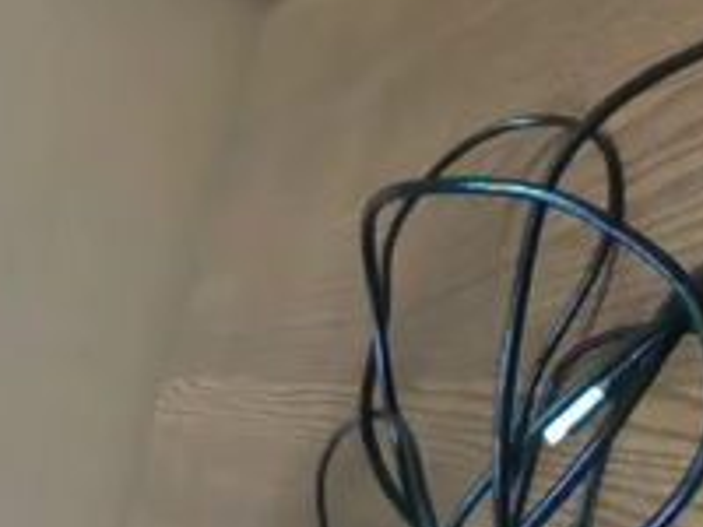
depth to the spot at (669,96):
442 mm.
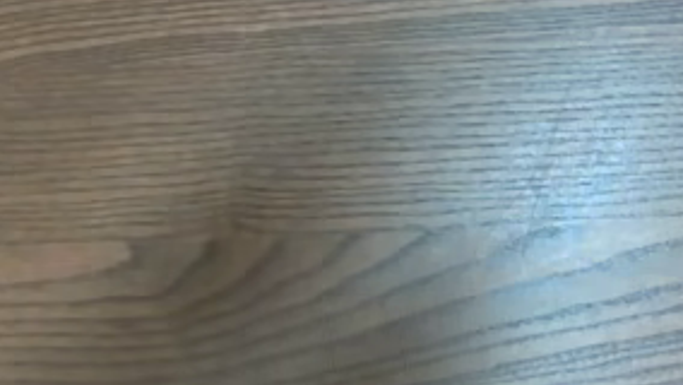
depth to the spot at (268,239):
343 mm.
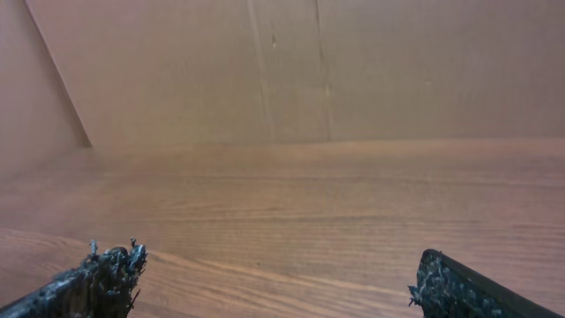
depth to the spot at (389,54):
532 mm.
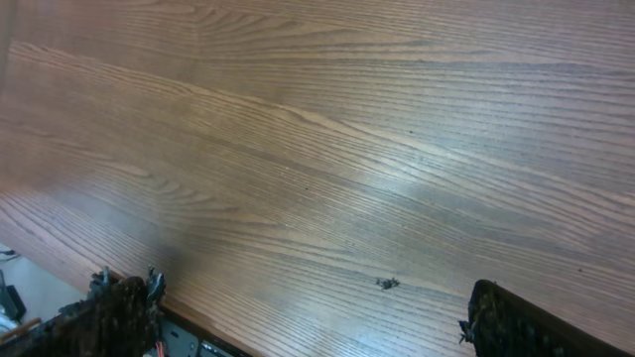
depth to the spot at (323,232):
441 mm.
